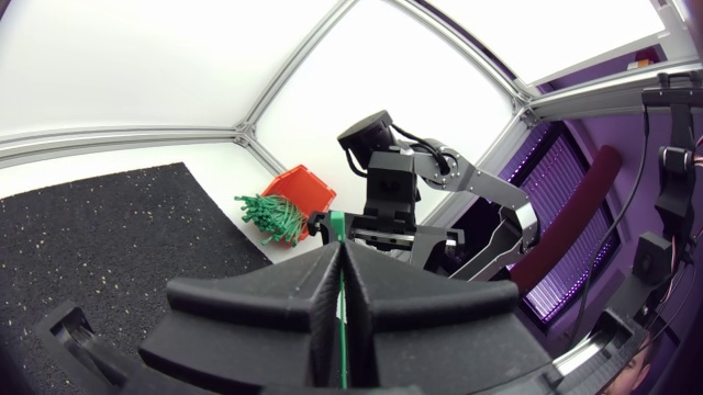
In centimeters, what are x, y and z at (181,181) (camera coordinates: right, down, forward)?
(-35.2, 0.6, 47.2)

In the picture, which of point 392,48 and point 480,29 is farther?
point 392,48

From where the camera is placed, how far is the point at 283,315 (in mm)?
38

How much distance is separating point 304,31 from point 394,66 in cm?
32.9

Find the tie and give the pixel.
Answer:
(343, 318)

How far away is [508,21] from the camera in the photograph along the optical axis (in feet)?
1.384

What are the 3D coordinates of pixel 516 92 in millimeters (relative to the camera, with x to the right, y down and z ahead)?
(583, -287, 640)

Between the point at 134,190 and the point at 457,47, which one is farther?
the point at 457,47

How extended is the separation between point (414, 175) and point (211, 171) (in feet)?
1.824

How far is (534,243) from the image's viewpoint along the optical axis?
354 millimetres

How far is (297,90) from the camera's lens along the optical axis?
2.724 feet

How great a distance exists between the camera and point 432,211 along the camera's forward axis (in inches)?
30.74

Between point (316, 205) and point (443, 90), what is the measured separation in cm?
54.2

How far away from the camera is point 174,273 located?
302 millimetres

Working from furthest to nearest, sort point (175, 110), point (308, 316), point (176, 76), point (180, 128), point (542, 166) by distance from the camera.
point (542, 166) → point (180, 128) → point (175, 110) → point (176, 76) → point (308, 316)

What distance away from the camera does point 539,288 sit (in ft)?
6.906

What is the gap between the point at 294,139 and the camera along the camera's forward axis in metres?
0.860

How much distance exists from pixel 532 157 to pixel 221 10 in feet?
9.475
